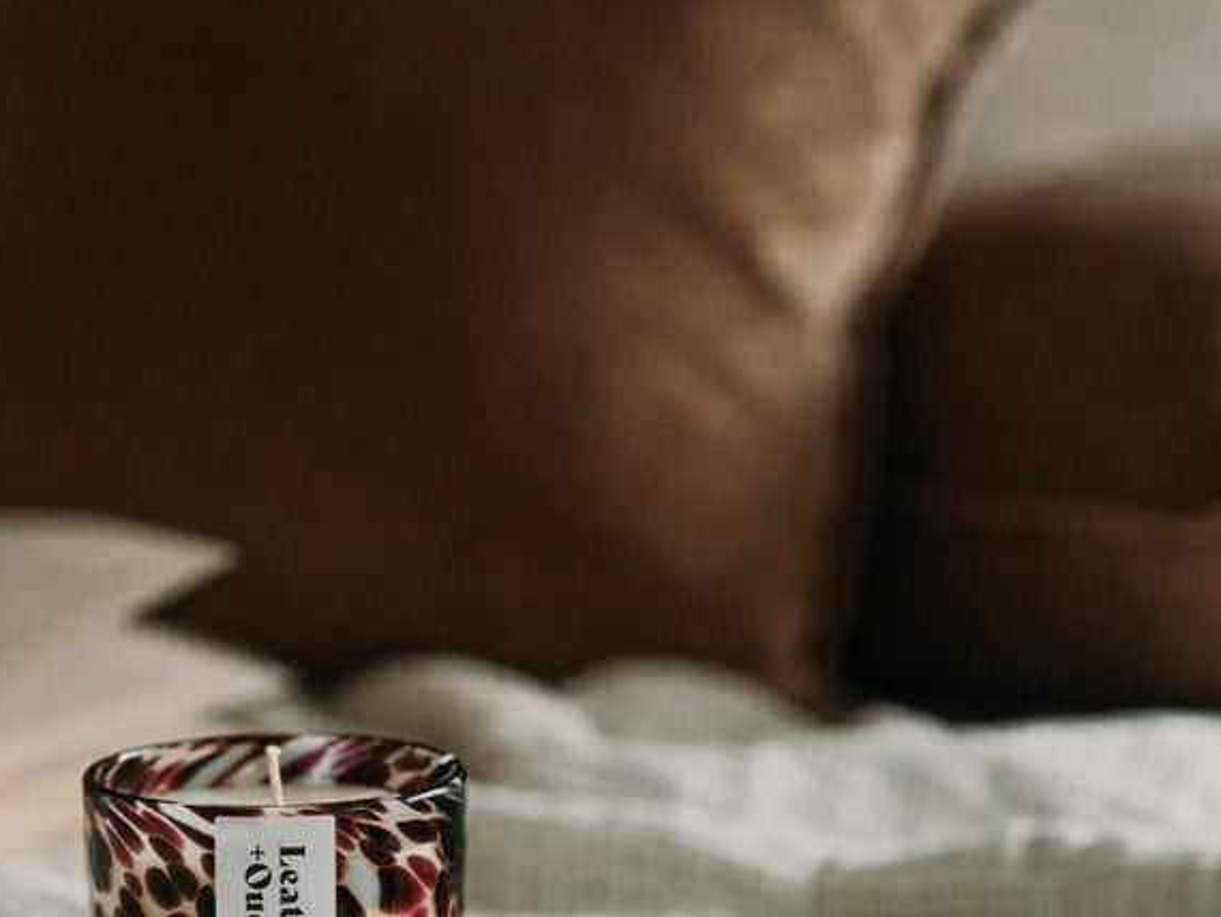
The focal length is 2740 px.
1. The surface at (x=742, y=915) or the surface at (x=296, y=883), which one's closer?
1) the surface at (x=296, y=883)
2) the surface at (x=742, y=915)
1
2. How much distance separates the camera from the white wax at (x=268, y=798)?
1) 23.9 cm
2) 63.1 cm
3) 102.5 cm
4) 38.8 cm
2
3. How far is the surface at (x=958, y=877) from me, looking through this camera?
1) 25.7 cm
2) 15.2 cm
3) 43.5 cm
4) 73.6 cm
4
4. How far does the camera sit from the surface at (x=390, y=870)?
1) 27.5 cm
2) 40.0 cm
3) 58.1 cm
3
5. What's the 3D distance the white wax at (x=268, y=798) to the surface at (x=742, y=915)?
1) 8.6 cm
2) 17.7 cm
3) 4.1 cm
2
